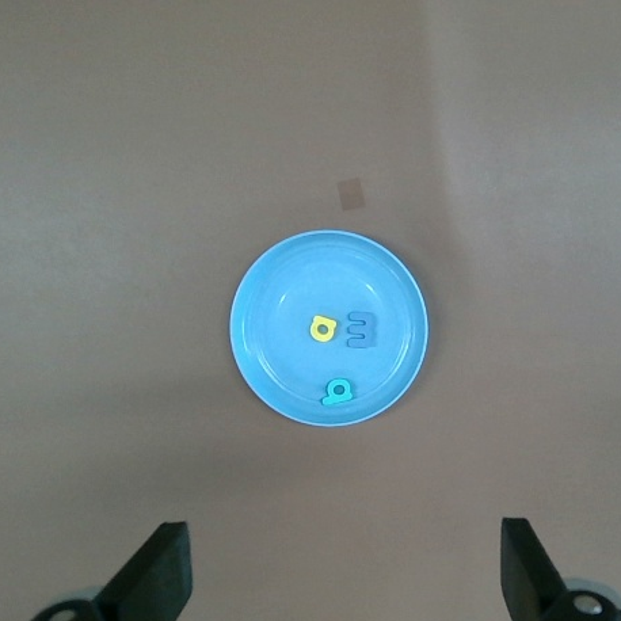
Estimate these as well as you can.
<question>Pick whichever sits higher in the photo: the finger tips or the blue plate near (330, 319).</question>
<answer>the blue plate near (330, 319)</answer>
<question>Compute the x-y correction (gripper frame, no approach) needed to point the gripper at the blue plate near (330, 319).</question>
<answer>43mm left, then 41mm up</answer>
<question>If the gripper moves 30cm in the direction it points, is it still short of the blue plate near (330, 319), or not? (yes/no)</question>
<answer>yes</answer>
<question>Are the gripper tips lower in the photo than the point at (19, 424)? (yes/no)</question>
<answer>yes</answer>
